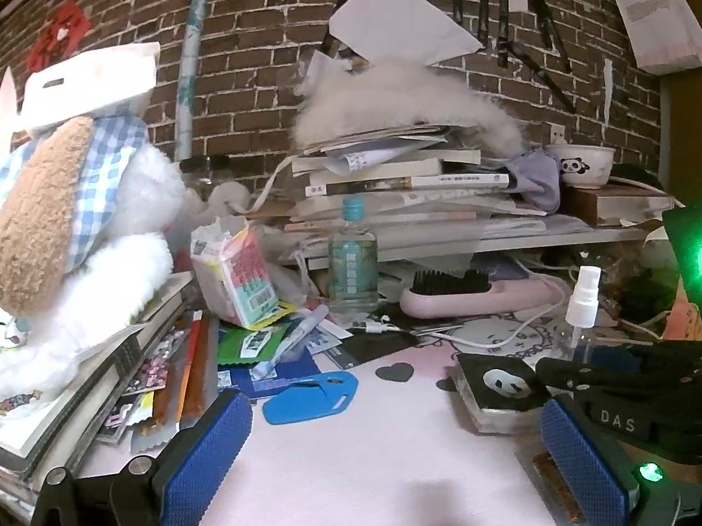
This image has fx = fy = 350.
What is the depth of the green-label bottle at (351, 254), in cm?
35.7
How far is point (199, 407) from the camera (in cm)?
19.1
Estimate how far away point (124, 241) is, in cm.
17.7
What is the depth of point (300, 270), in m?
0.37
